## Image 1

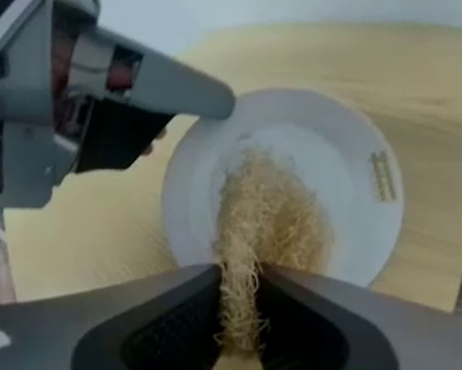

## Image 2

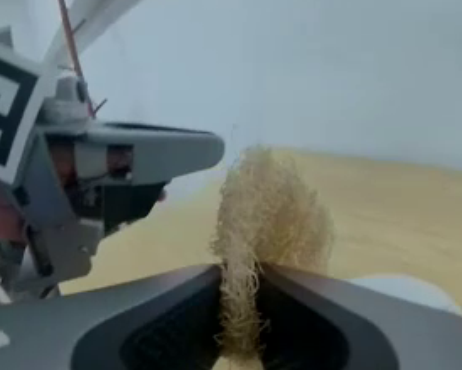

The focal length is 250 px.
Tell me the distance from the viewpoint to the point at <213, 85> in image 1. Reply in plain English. Roughly 6.1 in.
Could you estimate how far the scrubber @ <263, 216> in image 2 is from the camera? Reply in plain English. 4.5 in.
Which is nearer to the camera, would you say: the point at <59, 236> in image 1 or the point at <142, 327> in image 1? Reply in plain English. The point at <142, 327> in image 1 sits closer.
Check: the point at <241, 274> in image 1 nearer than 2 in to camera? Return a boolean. False
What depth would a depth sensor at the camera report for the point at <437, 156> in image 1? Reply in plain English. 6.4 in from the camera.
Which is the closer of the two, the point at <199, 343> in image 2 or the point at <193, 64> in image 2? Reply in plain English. That would be the point at <199, 343> in image 2.
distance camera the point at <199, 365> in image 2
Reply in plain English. The point at <199, 365> in image 2 sits about 3.6 in away.
